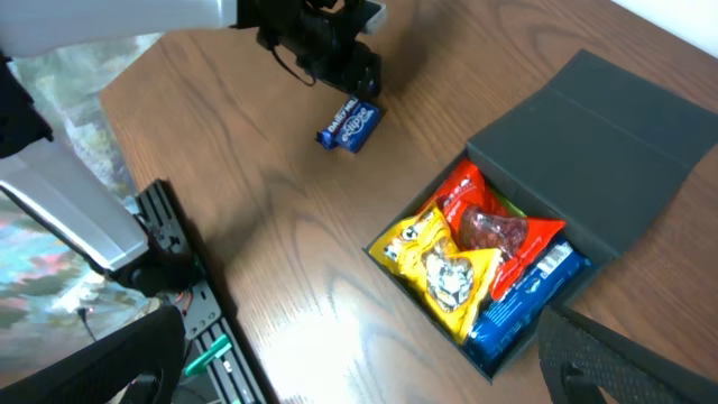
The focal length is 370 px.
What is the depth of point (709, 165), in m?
0.43
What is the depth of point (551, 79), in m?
0.52
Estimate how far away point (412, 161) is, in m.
0.55
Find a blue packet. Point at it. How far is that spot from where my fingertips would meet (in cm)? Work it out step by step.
Where the fingertips would meet: at (354, 333), depth ~ 9.5 cm
Blue packet: at (509, 314), depth ~ 39.8 cm
Forward = object depth - fingertip depth = 39.8 - 9.5 = 30.3 cm
Right of the fingertips ~ 17.0 cm
Down from the fingertips ~ 9.1 cm
Total distance = sqrt(forward**2 + right**2 + down**2) = sqrt(30.3**2 + 17.0**2 + 9.1**2) = 35.9 cm
